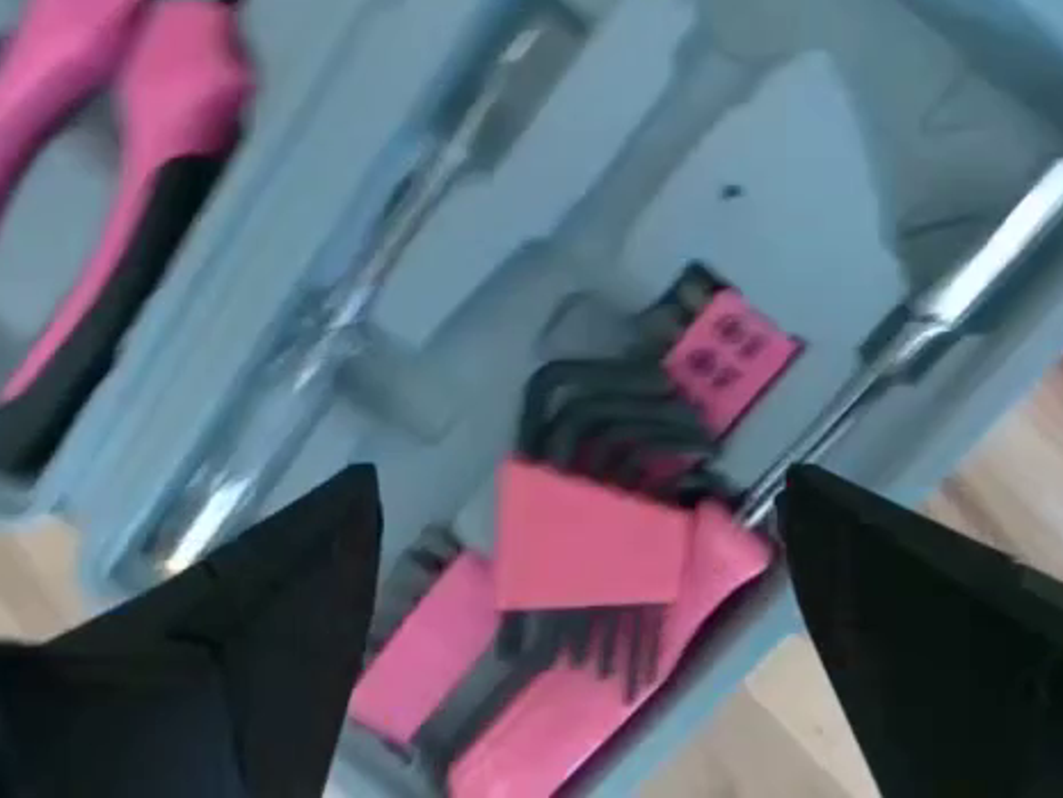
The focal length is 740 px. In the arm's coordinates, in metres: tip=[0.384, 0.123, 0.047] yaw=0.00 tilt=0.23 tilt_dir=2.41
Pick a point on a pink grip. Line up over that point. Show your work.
Pink grip: at (568, 714)
Where the gripper would land: (614, 452)
Gap right in the image ≈ -0.008 m
Gap up in the image ≈ -0.058 m
Image right, in the arm's axes = (cos(yaw), sin(yaw)) = (cos(0.00), sin(0.00)) = (1.000, 0.000)
Image up, in the arm's axes = (-sin(yaw), cos(yaw)) = (0.000, 1.000)
Move = gap right * image right + gap up * image up = -0.008 * (1.000, 0.000) + (-0.058) * (0.000, 1.000) = (-0.008, -0.058) m
Goal = tip + move = (0.384, 0.123) + (-0.008, -0.058) = (0.376, 0.065) m
Distance to move = sqrt((-0.008)^2 + (-0.058)^2) = 0.059 m
Lined up before moving (within 0.02 m)? 0.059 >= 0.02, so no
